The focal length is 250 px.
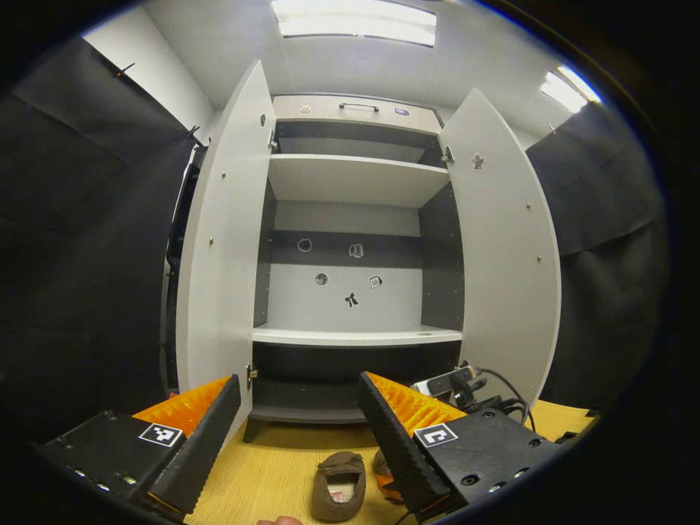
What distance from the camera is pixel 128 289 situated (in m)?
0.63

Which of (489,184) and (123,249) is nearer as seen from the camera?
(489,184)

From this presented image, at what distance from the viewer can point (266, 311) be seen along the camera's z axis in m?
0.68

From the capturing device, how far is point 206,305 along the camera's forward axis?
226 mm

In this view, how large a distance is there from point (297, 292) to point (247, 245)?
0.38 meters

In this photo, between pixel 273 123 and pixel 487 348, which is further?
pixel 273 123

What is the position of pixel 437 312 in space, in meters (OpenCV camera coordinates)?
(0.264, 0.163, 0.677)

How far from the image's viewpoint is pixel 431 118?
62.5 centimetres

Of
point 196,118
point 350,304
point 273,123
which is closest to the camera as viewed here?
point 273,123

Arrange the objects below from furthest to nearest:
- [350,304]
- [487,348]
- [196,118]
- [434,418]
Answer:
[196,118] > [350,304] > [487,348] > [434,418]

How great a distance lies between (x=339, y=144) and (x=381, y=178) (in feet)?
0.66

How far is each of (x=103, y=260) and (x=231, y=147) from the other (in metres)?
0.76

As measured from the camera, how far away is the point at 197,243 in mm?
204

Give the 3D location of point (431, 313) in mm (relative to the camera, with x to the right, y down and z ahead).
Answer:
(258, 174, 714)

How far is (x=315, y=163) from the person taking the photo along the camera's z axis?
1.843 ft

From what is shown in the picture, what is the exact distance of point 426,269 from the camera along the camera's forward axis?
77.7cm

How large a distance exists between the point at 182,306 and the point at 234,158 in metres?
0.24

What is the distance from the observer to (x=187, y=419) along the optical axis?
6.9 centimetres

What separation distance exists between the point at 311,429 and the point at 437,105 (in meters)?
2.73

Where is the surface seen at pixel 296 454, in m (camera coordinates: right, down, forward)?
(-0.081, 0.446, 0.340)

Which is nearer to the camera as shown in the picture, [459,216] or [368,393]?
[368,393]

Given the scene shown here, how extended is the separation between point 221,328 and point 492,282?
0.47 m

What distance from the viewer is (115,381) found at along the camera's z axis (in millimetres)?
488
